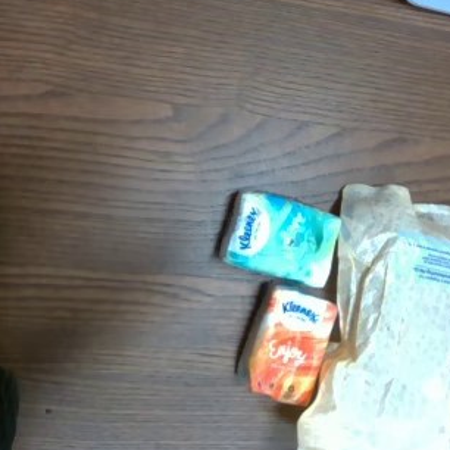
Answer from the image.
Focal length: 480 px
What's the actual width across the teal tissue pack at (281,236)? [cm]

5 centimetres.

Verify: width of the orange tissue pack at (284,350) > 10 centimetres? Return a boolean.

False

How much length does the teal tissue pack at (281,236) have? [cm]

8 centimetres.

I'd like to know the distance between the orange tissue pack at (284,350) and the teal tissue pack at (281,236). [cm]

8 centimetres.

